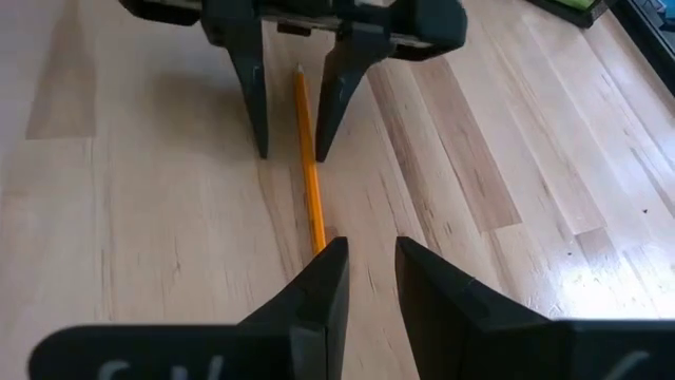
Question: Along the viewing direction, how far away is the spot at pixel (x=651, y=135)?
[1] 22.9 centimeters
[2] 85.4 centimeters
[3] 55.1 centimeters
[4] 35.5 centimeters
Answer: 4

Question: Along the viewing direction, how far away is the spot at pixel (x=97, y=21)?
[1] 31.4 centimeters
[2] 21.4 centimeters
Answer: 2

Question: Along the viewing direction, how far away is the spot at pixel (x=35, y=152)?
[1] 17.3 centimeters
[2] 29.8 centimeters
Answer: 1

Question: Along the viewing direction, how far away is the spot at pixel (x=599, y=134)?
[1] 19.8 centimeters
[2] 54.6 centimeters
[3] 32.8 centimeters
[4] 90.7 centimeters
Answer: 3

